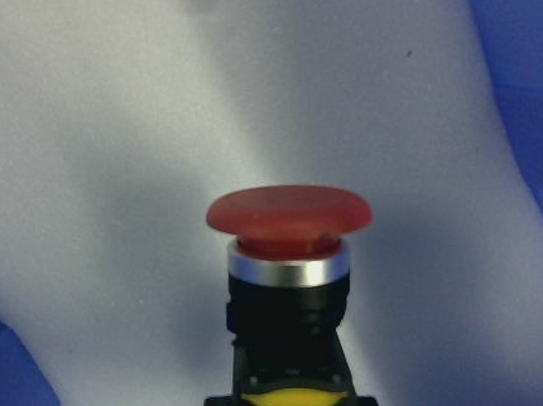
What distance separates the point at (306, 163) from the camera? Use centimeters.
18.4 cm
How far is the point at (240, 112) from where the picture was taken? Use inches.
7.0 in
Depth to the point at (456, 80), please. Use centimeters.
18.2 cm
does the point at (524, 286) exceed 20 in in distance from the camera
no
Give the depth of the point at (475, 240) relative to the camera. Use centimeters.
19.5 cm
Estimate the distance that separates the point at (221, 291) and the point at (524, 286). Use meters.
0.102 m
